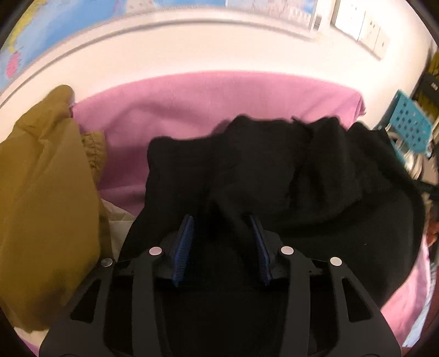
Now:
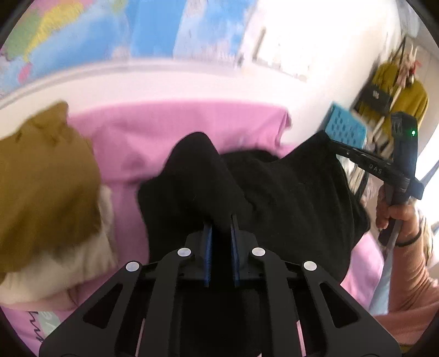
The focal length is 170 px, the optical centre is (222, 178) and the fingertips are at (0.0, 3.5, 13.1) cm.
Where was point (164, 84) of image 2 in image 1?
[211, 47]
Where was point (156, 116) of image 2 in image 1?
[201, 95]
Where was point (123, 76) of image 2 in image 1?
[147, 34]
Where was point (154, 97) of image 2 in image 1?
[196, 66]
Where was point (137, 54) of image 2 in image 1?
[167, 2]
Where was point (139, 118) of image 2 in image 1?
[175, 97]
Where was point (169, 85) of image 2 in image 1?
[219, 48]
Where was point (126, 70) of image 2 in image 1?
[151, 27]
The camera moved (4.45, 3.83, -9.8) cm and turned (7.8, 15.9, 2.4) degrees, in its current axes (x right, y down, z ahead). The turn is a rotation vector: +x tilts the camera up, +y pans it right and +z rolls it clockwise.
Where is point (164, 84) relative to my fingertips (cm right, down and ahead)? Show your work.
Same point in image 1: (211, 47)
Lens distortion: too large to triangulate
Estimated depth ≈ 25.5 cm
Right of the camera ≈ -10.4 cm
Down from the camera ≈ -16.6 cm
From the fingertips = (right, down, depth) - fingertips = (-10.4, -16.6, 25.5) - (0.0, 3.5, 13.1) = (-10.4, -20.1, 12.4) cm
Would the fingertips close on that exact spot? no
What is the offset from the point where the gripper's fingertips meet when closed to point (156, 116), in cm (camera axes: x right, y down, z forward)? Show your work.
Same point in image 1: (201, 95)
Lens distortion: too large to triangulate
Estimated depth ≈ 28.4 cm
Right of the camera ≈ -12.3 cm
Down from the camera ≈ -11.4 cm
From the fingertips = (right, down, depth) - fingertips = (-12.3, -11.4, 28.4) - (0.0, 3.5, 13.1) = (-12.3, -14.9, 15.3) cm
Would the fingertips close on that exact spot? no
